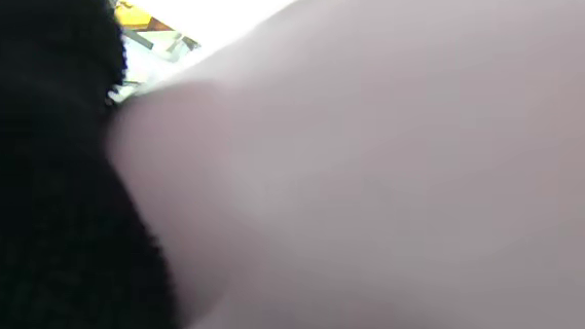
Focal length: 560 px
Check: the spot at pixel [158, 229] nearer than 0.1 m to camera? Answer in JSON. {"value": true}
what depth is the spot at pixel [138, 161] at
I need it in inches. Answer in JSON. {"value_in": 2.9}
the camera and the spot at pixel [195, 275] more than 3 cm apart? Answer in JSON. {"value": true}
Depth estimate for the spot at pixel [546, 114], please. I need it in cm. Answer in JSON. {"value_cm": 5.3}
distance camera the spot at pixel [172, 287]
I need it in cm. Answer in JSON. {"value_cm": 7.0}
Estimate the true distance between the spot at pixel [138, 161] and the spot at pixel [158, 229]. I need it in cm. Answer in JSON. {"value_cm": 0.9}
